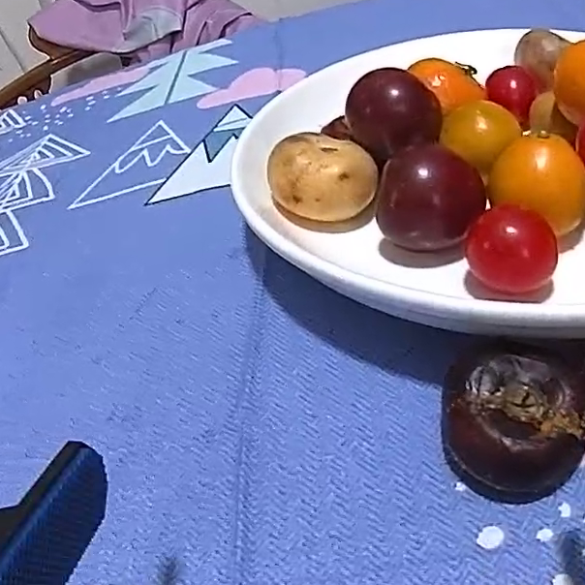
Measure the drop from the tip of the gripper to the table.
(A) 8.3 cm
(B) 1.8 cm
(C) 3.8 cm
(C) 3.8 cm

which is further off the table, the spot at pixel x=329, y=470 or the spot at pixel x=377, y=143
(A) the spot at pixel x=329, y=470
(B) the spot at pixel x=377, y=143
(B) the spot at pixel x=377, y=143

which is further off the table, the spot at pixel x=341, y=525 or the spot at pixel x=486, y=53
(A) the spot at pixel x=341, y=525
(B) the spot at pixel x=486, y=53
(B) the spot at pixel x=486, y=53

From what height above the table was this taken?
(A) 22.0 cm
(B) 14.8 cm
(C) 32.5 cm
(B) 14.8 cm

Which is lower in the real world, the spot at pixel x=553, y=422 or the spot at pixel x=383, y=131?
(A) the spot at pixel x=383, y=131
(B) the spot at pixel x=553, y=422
(B) the spot at pixel x=553, y=422

